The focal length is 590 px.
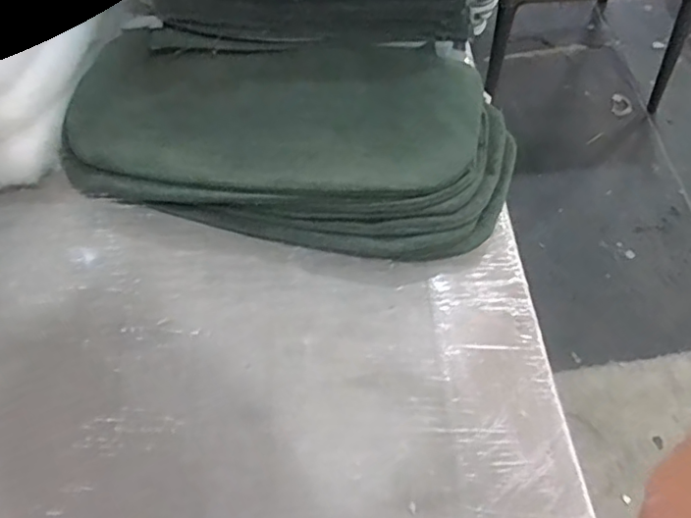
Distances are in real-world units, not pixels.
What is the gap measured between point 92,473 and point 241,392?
0.143m

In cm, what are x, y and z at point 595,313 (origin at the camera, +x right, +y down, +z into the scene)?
(59.4, 12.9, 140.5)

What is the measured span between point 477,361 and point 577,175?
1.106 m

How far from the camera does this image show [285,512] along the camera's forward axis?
0.499 meters

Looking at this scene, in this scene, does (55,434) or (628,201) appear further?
(628,201)

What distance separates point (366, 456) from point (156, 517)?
0.184m

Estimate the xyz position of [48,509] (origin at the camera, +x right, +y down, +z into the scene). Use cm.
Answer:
(-25.1, 21.2, 50.0)

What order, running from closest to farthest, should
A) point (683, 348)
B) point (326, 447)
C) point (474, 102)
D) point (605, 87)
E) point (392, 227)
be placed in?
point (326, 447) < point (392, 227) < point (474, 102) < point (683, 348) < point (605, 87)

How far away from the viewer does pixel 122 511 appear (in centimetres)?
49.8

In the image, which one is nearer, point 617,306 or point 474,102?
point 474,102

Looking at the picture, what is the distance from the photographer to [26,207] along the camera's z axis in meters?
0.674

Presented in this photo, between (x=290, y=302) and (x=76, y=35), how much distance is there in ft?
1.443

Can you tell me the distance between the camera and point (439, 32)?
73.3 centimetres

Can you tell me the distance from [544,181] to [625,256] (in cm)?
26.8

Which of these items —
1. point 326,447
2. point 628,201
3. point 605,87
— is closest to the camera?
point 326,447

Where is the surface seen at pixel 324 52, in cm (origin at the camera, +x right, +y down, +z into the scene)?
(-2.6, -25.7, 73.6)

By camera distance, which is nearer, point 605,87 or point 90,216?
point 90,216

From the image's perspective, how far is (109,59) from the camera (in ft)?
2.312

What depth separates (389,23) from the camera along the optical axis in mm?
729

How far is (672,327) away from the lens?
1.359 meters

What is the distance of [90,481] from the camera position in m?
0.511

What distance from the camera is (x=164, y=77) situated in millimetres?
700

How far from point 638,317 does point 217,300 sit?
1.135 metres
